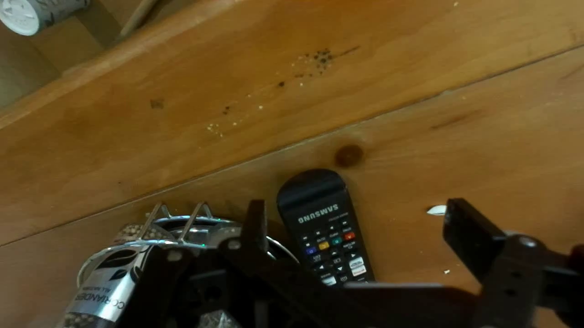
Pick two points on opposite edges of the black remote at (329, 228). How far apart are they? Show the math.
True size ≈ 4.4 cm
Opposite edges: (292, 240), (357, 220)
Size in the image = √((357 − 292)² + (240 − 220)²) = 68 px
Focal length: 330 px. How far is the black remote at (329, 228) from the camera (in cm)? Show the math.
Depth = focal length × true size ÷ size in the image = 330 × 4.4 ÷ 68 = 21.4 cm
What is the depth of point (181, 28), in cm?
16.3
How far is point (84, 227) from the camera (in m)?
0.270
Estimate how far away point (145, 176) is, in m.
0.227
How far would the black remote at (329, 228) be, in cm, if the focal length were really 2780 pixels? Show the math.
Depth = focal length × true size ÷ size in the image = 2780 × 4.4 ÷ 68 = 179.9 cm
